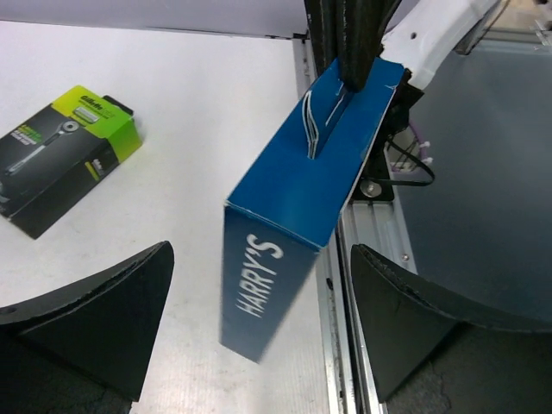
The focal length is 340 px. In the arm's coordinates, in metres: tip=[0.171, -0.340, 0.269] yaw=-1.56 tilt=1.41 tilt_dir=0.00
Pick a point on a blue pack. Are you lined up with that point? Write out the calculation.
Blue pack: pixel (282, 210)
Going straight down, the gripper lands at: (262, 249)
Gap right in the picture ≈ 0.004 m
Gap up in the picture ≈ -0.007 m, ignoring height (the point only appears above the landing spot because of the viewpoint)
Picture right, in the arm's axes = (cos(yaw), sin(yaw)) = (cos(-1.56), sin(-1.56)) = (0.011, -1.000)
Picture up, in the arm's axes = (-sin(yaw), cos(yaw)) = (1.000, 0.011)
Move = gap right · picture right + gap up · picture up = 0.004 · (0.011, -1.000) + (-0.007) · (1.000, 0.011) = (-0.007, -0.004) m
New position = tip + move = (0.171, -0.340) + (-0.007, -0.004) = (0.164, -0.344) m
Length of the move = √((-0.007)² + (-0.004)²) = 0.008 m
Lined up (within 0.02 m)? 0.008 < 0.02, so yes
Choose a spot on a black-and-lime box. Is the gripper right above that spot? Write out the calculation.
Black-and-lime box: pixel (64, 150)
Going straight down, the gripper lands at: (262, 249)
Gap right in the picture ≈ -0.231 m
Gap up in the picture ≈ 0.194 m
Picture right, in the arm's axes = (cos(yaw), sin(yaw)) = (cos(-1.56), sin(-1.56)) = (0.011, -1.000)
Picture up, in the arm's axes = (-sin(yaw), cos(yaw)) = (1.000, 0.011)
Move = gap right · picture right + gap up · picture up = -0.231 · (0.011, -1.000) + 0.194 · (1.000, 0.011) = (0.191, 0.233) m
New position = tip + move = (0.171, -0.340) + (0.191, 0.233) = (0.362, -0.107) m
Length of the move = √(0.191² + 0.233²) = 0.301 m
Lined up (within 0.02 m)? 0.301 ≥ 0.02, so no
